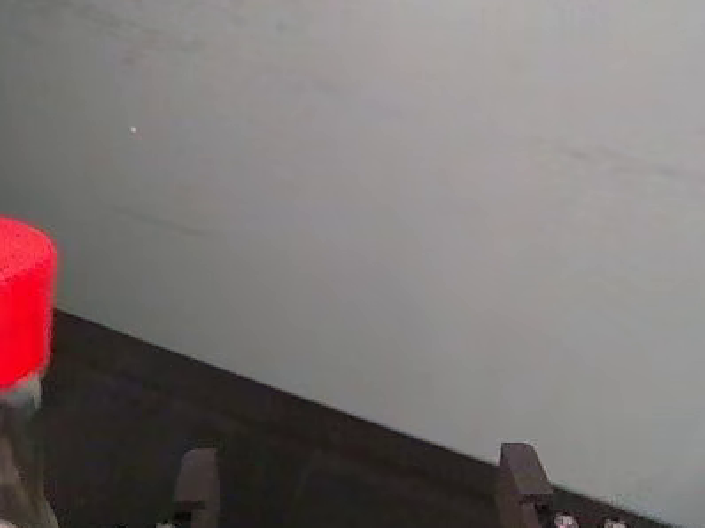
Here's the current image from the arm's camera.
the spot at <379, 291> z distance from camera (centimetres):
71.7
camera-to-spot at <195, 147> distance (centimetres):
69.8
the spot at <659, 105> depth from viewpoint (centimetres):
60.7
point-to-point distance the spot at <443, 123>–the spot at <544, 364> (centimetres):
26.1
